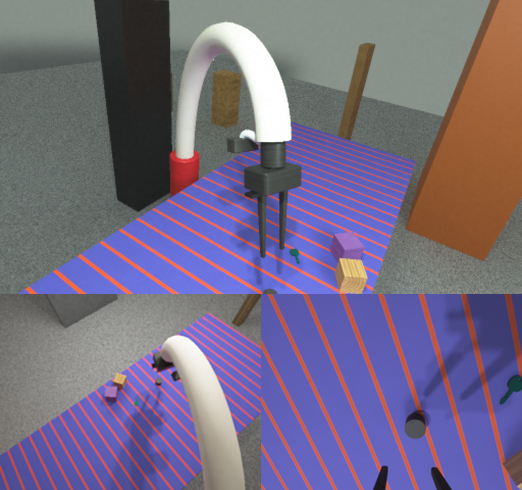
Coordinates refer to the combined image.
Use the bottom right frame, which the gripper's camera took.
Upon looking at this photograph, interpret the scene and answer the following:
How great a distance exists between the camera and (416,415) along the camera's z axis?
0.857 ft

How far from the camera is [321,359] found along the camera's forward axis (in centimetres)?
26.9

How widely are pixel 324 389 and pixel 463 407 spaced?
202 mm

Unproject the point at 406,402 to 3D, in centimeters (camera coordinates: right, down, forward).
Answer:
(2.2, 1.4, 26.7)

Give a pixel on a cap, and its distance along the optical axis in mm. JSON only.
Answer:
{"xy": [415, 426], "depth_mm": 251}

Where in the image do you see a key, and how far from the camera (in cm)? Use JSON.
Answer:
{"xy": [513, 387], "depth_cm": 23.6}

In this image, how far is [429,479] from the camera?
0.978 ft

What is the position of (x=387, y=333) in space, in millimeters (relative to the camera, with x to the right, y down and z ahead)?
(-5, -76, 245)

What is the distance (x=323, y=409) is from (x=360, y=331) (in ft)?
0.426

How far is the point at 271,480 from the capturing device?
1.144ft

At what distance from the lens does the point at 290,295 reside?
251 millimetres

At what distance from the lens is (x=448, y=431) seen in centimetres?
27.0

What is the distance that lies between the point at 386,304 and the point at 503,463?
275 mm

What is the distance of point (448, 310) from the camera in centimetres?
22.6

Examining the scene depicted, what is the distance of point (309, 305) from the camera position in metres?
0.250
